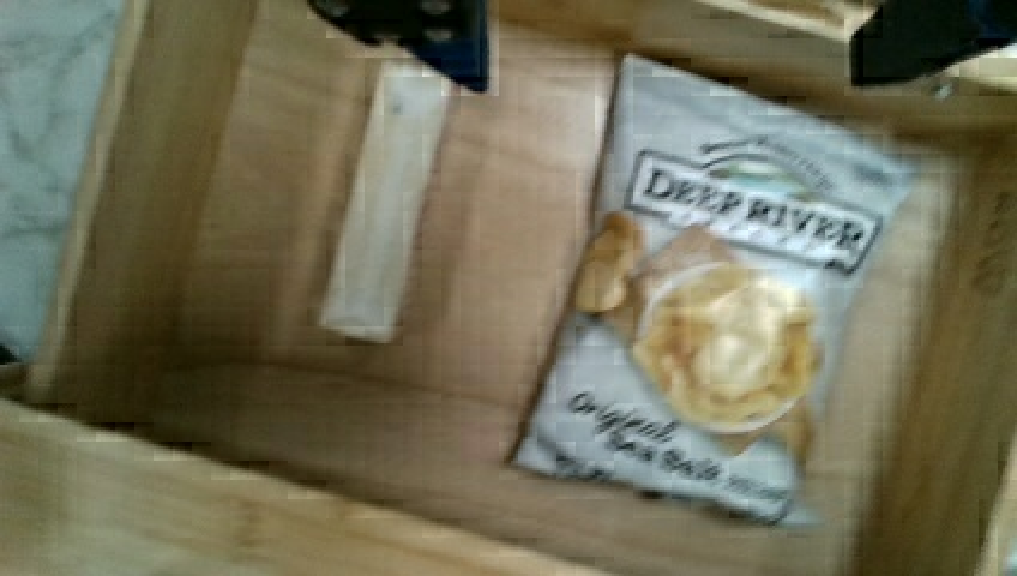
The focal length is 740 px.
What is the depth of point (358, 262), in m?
0.31
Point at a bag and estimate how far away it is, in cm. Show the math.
Location: (749, 200)
Edge pixels: (665, 496), (771, 105)
Size in pixels = sqrt((771 - 665)^2 + (496 - 105)^2) = 405 px
True size: about 17.2 cm
Depth = focal length * true size / size in pixels = 740 * 17.2 / 405 = 31.4 cm
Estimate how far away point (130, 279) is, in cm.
29.8
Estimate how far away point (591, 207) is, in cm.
34.3
